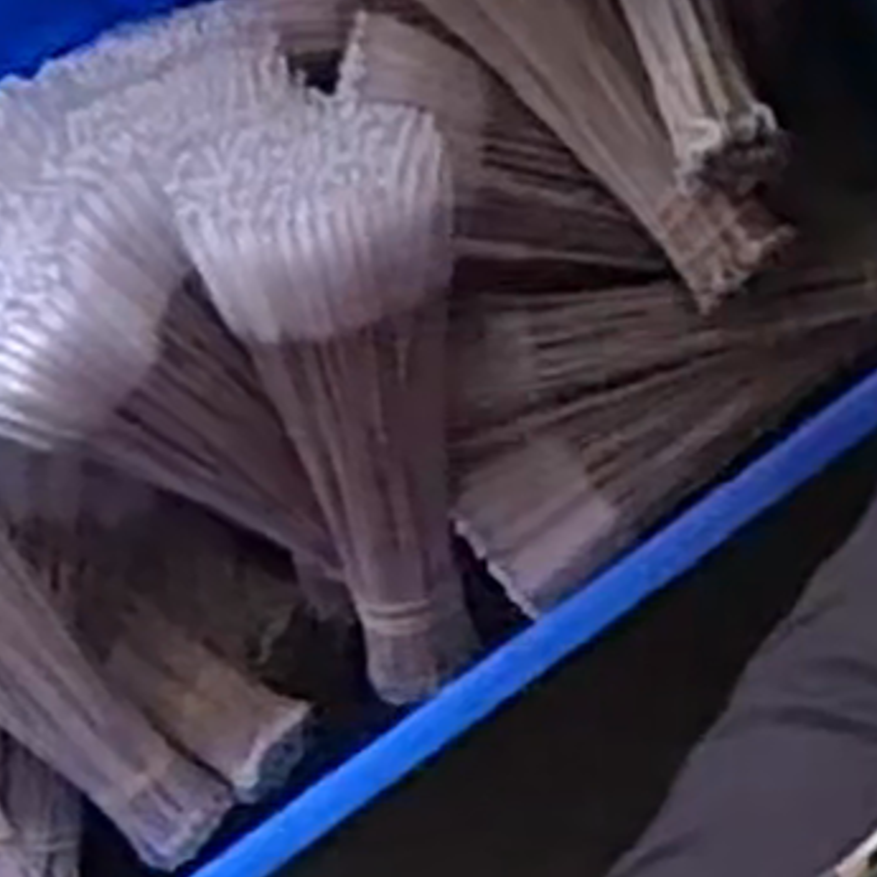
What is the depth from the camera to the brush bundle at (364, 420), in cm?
80.5
